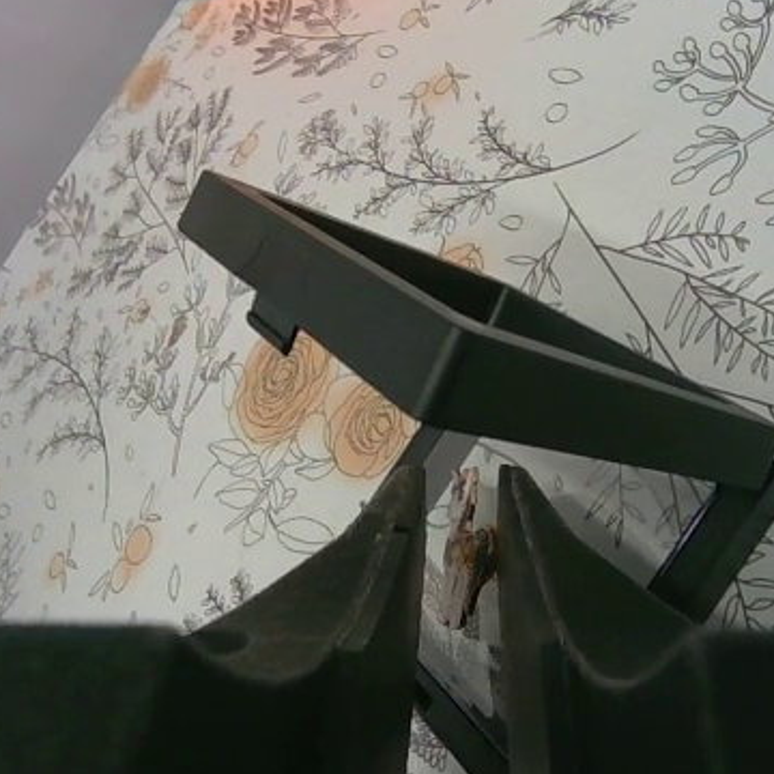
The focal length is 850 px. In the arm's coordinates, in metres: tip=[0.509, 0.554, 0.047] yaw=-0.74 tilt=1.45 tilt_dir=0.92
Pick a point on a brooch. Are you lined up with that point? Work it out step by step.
Brooch: pixel (469, 564)
Going straight down, the gripper lands at: (521, 522)
Offset right in the image ≈ -0.003 m
Offset up in the image ≈ -0.011 m
Image right, in the arm's axes = (cos(yaw), sin(yaw)) = (cos(-0.74), sin(-0.74)) = (0.738, -0.674)
Image up, in the arm's axes = (-sin(yaw), cos(yaw)) = (0.674, 0.738)
Move = offset right * image right + offset up * image up = -0.003 * (0.738, -0.674) + (-0.011) * (0.674, 0.738) = (-0.010, -0.006) m
Target = tip + move = (0.509, 0.554) + (-0.010, -0.006) = (0.499, 0.548) m
Length of the move = sqrt((-0.010)^2 + (-0.006)^2) = 0.012 m
Lined up (within 0.02 m)? 0.012 < 0.02, so yes
